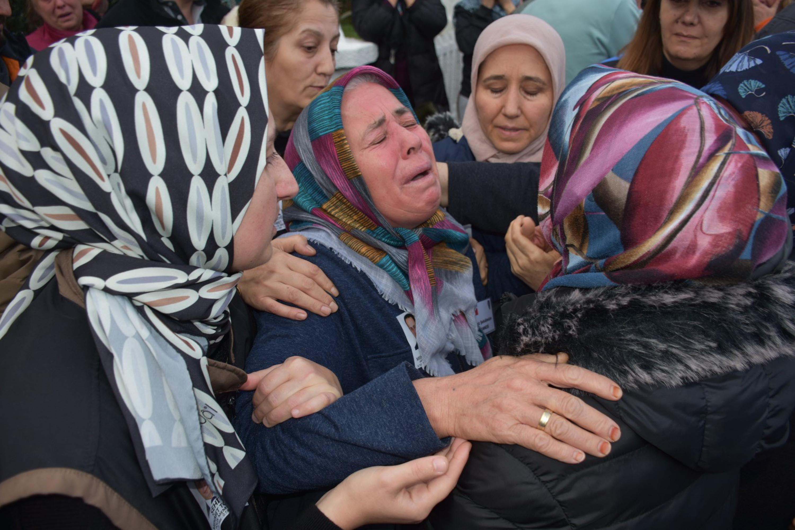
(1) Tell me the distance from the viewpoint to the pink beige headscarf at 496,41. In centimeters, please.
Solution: About 158 centimeters from the camera.
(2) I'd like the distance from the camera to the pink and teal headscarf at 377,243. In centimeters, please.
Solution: Estimated at 122 centimeters.
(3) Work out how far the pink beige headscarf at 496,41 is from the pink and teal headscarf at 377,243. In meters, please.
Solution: Approximately 0.63 meters.
